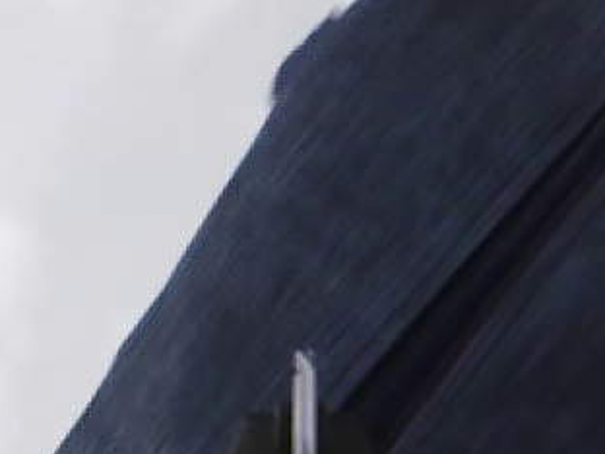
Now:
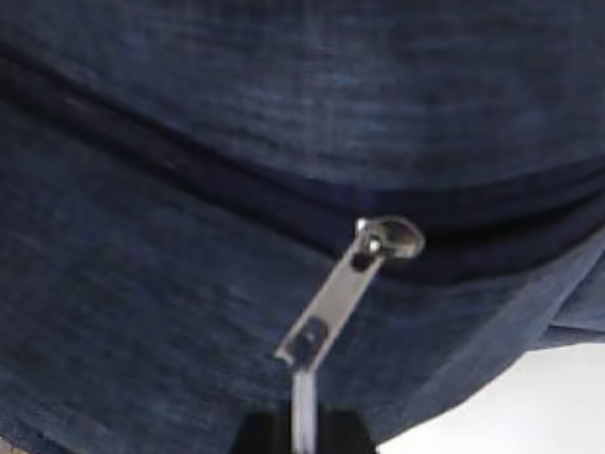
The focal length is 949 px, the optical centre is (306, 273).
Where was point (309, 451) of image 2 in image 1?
on the gripper
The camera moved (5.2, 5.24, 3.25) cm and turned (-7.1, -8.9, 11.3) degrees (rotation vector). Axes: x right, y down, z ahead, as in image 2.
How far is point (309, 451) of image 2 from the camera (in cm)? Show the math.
Same point in image 1: it moves with the camera, so can't triangulate
Depth ≈ 10.4 cm
